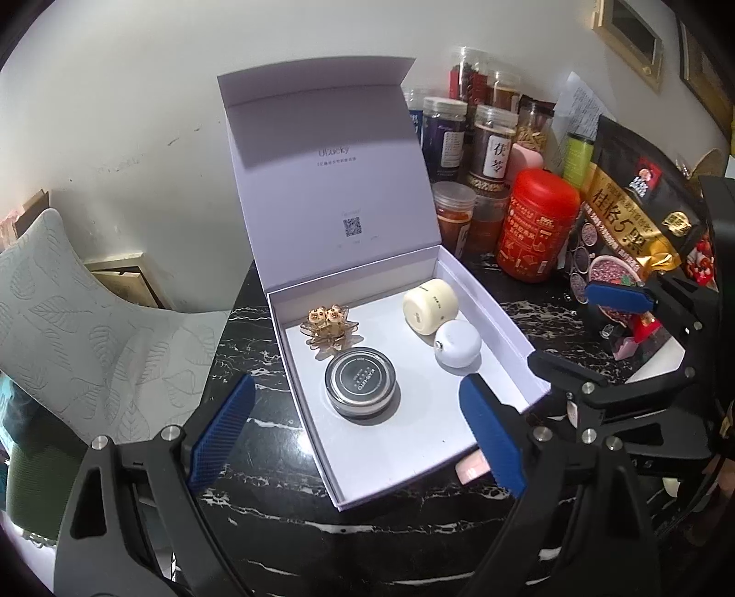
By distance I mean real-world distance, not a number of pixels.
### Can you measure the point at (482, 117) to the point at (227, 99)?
12.4 inches

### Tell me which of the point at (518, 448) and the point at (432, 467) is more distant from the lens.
the point at (432, 467)

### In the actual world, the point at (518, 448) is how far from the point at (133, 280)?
36.6 inches

